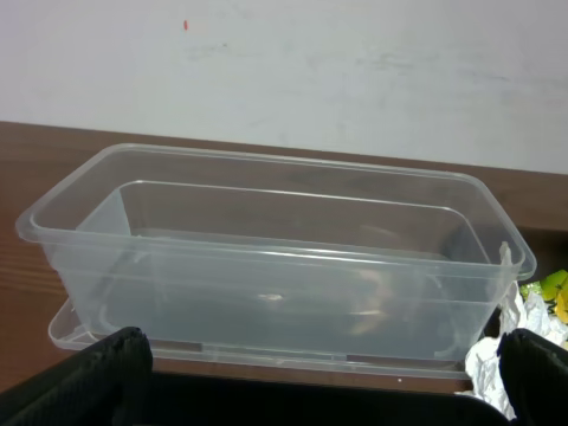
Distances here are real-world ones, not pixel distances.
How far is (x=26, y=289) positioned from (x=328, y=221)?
26.1cm

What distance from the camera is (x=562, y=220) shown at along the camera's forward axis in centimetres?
45.7

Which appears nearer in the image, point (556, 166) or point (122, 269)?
point (122, 269)

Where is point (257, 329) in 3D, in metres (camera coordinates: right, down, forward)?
(-0.018, 0.081, 0.271)

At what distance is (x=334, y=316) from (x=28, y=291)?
0.839 ft

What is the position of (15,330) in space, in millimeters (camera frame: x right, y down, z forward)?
(-196, 87, 302)

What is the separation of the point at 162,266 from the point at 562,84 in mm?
593

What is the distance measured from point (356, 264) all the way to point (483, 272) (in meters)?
0.07

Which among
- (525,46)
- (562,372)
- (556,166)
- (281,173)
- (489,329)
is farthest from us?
(556,166)

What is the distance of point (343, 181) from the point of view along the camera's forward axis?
335mm

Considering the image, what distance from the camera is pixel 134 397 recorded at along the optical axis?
92mm

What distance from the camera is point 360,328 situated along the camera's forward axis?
26.0cm

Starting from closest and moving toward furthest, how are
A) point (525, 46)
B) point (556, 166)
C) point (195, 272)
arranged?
point (195, 272)
point (525, 46)
point (556, 166)

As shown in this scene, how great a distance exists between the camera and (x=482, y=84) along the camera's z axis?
0.53m

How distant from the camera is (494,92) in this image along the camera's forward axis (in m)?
0.54

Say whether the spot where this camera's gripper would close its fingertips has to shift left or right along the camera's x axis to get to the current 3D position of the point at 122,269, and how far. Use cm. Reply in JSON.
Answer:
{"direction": "left", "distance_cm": 10.8}

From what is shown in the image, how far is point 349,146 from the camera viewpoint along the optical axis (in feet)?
1.99

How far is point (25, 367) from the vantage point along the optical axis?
0.28 m

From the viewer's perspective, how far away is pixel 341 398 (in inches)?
8.80

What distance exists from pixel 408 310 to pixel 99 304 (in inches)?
8.17

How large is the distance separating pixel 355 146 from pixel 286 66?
0.16 m

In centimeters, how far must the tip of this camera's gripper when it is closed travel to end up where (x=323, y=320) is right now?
16.9

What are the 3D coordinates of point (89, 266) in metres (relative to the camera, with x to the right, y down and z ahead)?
(-0.119, 0.033, 0.250)

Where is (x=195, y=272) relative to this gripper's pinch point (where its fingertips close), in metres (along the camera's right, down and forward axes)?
(-0.063, 0.003, 0.148)

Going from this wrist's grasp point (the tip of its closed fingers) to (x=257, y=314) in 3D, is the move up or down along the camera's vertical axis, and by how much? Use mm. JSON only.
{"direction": "down", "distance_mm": 34}

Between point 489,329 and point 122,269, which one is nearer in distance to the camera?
point 122,269

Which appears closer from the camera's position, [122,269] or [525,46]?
[122,269]
